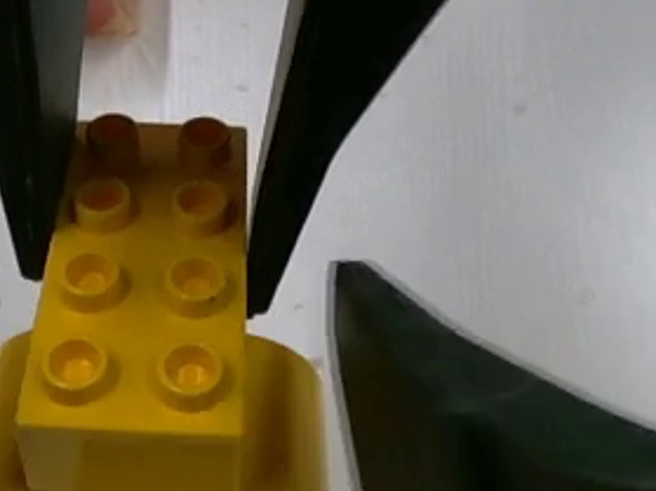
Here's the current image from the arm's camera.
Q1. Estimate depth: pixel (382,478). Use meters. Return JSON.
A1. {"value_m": 0.121}

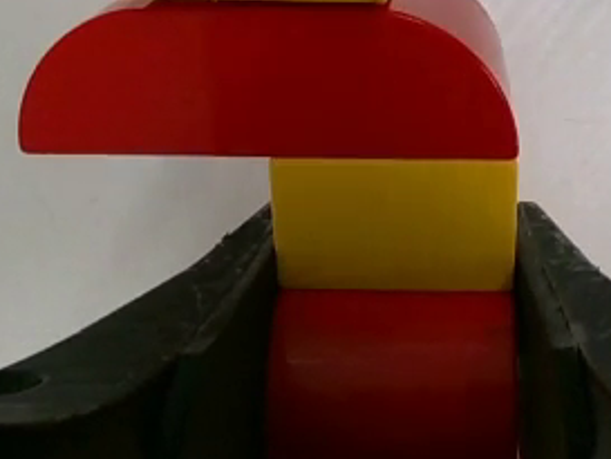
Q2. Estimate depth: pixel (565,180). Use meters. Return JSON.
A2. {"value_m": 0.239}

